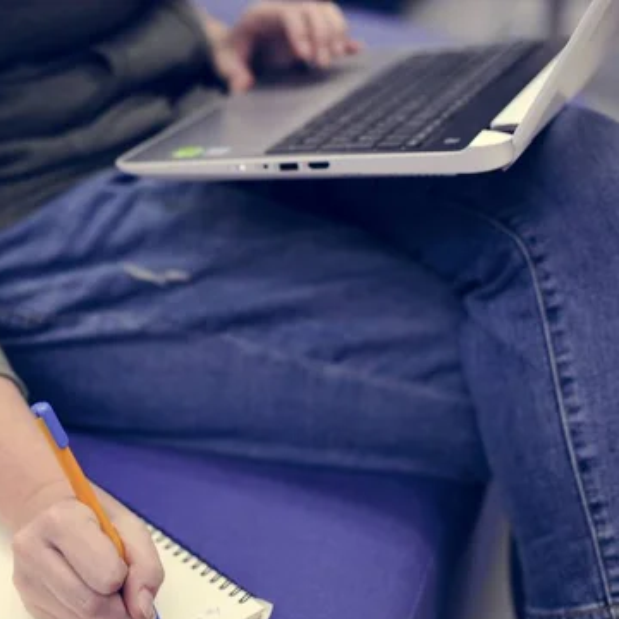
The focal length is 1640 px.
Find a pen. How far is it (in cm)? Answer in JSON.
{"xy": [78, 478], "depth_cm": 92.8}
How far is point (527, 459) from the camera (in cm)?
102.3
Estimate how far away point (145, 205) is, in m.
1.151
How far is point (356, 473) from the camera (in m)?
1.136
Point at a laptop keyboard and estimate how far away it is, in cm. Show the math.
Location: (413, 104)
Edges: (269, 152), (540, 49)
Apparent size = √((540 − 269)² + (152 − 49)²) = 290 px
Real size ≈ 20.1 cm
Depth = focal length × real size / apparent size = 1640 × 20.1 / 290 = 113.7 cm
